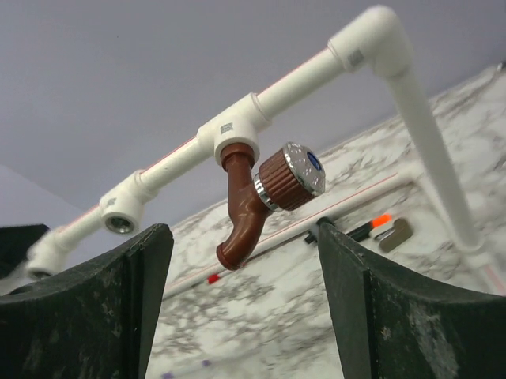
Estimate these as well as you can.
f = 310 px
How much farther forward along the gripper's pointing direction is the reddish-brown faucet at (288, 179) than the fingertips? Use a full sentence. To be level with the reddish-brown faucet at (288, 179), the gripper must still advance 1.6 in.
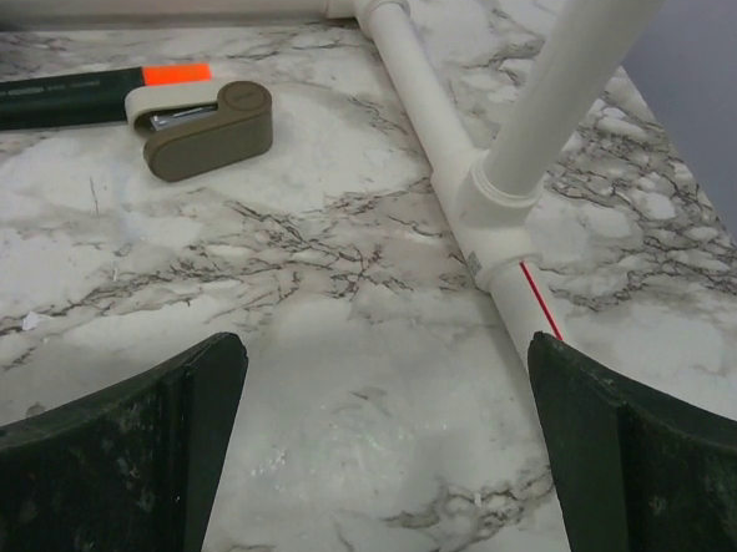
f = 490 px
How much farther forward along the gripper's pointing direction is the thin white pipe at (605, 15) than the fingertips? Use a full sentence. To be level with the thin white pipe at (605, 15), the gripper must still advance 2.7 in.
